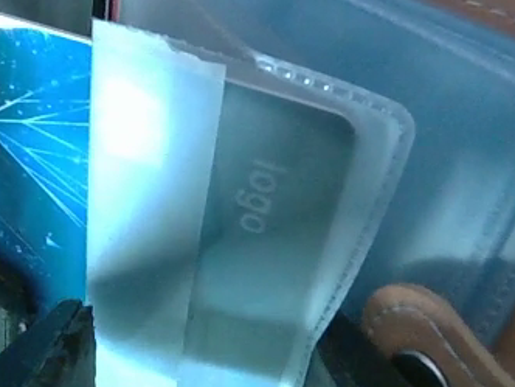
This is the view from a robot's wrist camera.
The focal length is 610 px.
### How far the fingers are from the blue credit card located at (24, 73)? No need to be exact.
5cm.

